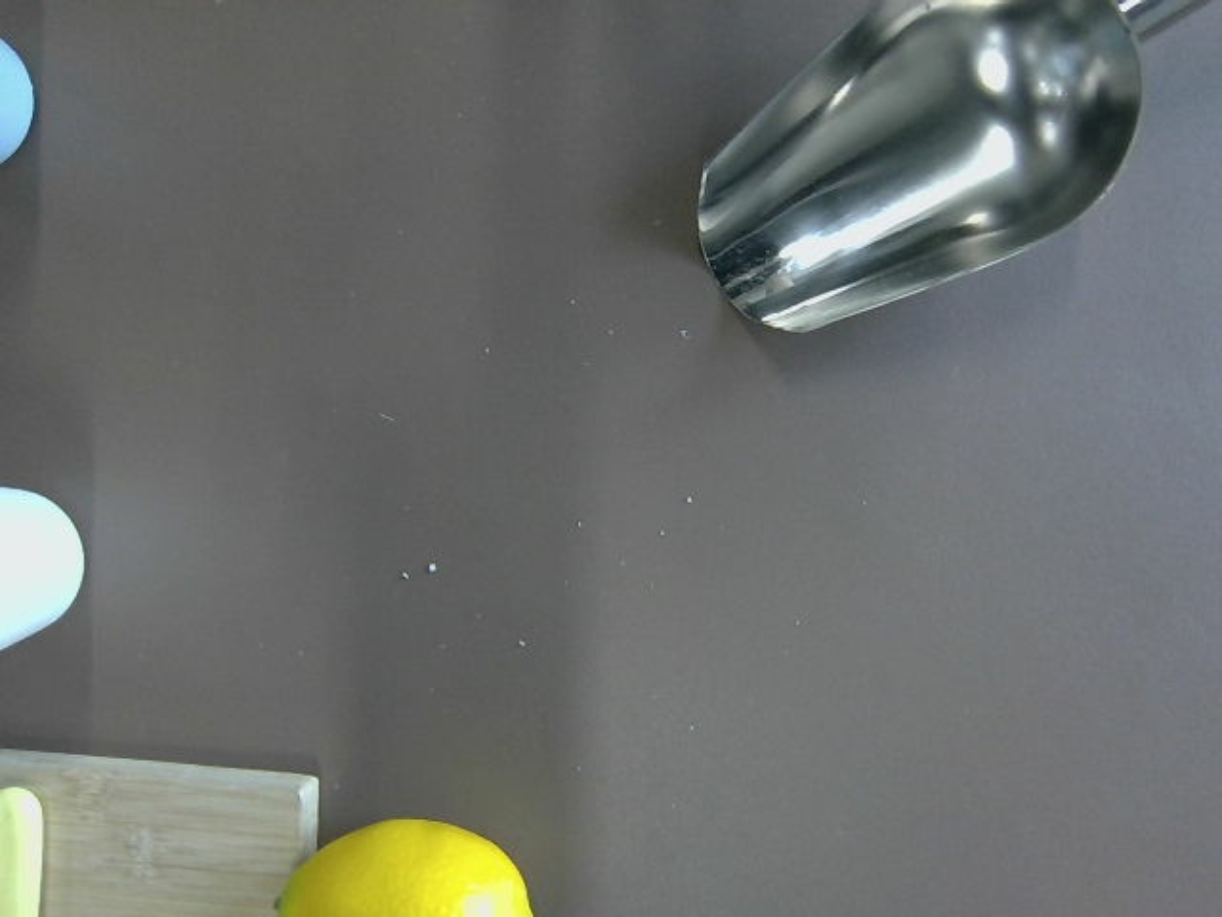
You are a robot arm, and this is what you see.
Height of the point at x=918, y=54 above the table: 1.3 inches
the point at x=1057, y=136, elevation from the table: 1.2 inches
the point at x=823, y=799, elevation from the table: 0.0 inches
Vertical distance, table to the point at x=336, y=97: 0.0 inches
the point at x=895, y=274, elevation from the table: 0.8 inches
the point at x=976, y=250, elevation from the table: 1.0 inches
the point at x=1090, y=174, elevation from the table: 1.4 inches
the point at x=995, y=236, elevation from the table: 1.0 inches
